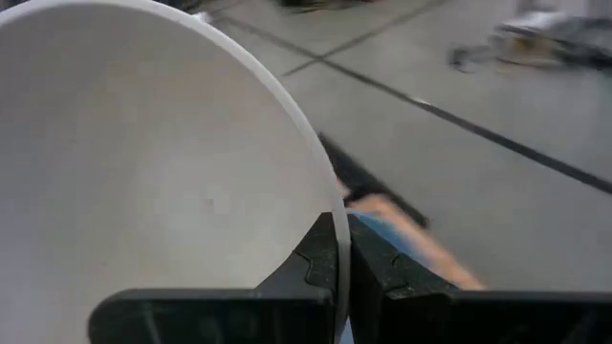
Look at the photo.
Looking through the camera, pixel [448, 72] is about 218 centimetres away.
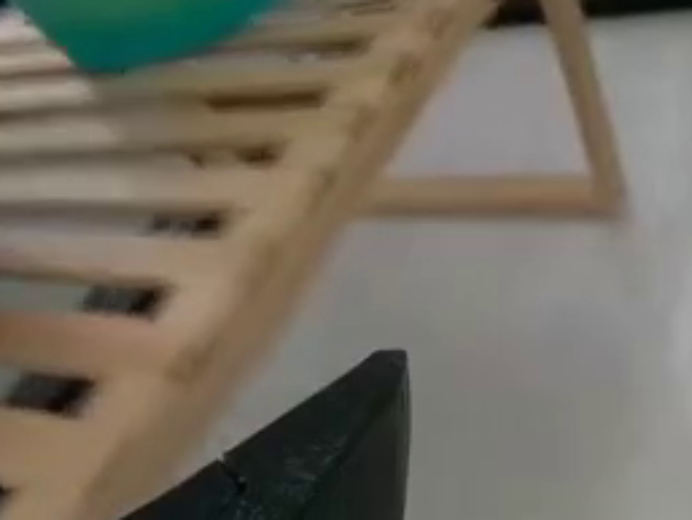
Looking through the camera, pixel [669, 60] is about 55 centimetres away.
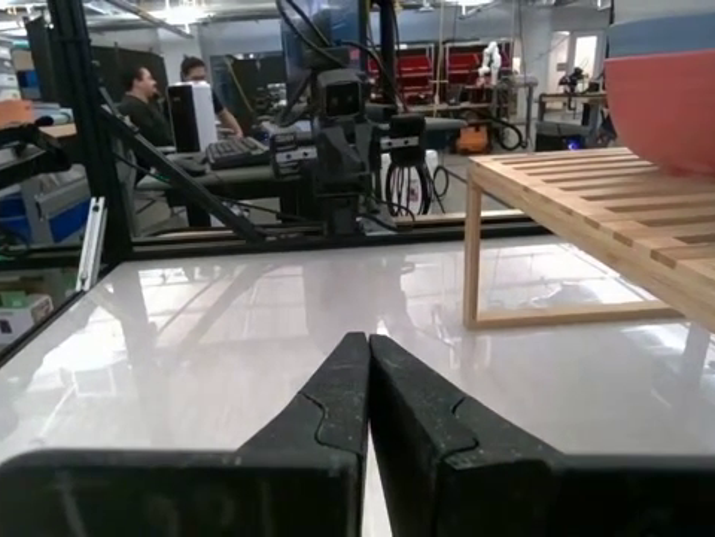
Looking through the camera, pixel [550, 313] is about 52 centimetres away.
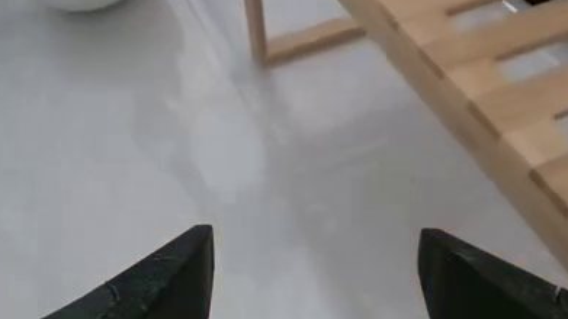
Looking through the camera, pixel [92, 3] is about 45 centimetres away.
